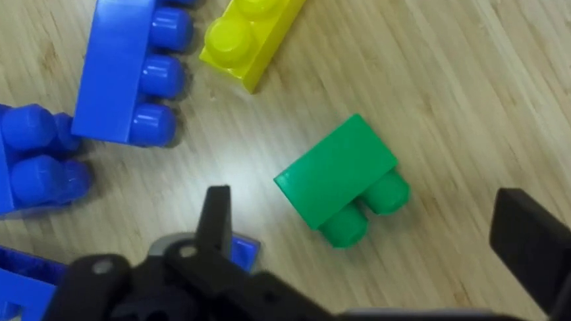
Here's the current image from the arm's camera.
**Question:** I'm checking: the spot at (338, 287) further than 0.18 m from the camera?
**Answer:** Yep

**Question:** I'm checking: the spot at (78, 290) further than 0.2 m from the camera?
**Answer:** Nope

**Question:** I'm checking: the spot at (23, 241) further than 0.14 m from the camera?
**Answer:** Yep

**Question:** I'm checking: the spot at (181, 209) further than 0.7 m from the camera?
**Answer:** Nope

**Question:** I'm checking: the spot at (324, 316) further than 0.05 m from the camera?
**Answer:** Yep

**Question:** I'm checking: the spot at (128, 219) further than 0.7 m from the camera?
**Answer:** Nope

